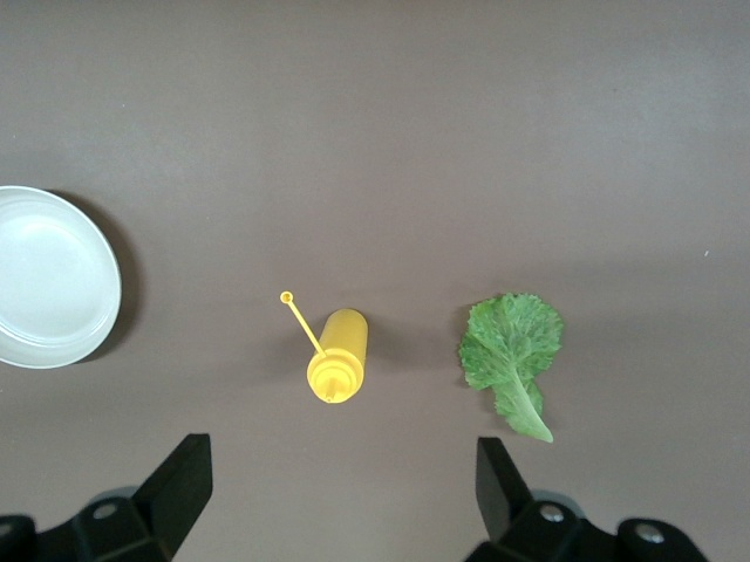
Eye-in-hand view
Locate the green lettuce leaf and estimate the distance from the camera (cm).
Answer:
512,347, 50 centimetres
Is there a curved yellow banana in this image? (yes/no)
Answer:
no
